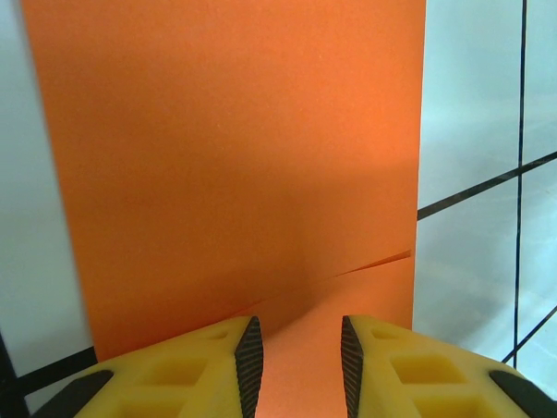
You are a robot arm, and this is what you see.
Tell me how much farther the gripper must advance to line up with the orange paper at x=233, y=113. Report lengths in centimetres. About 1.4 cm
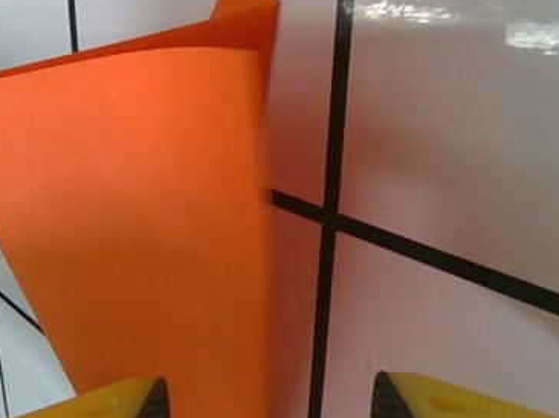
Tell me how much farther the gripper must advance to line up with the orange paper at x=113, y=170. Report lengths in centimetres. About 3.9 cm
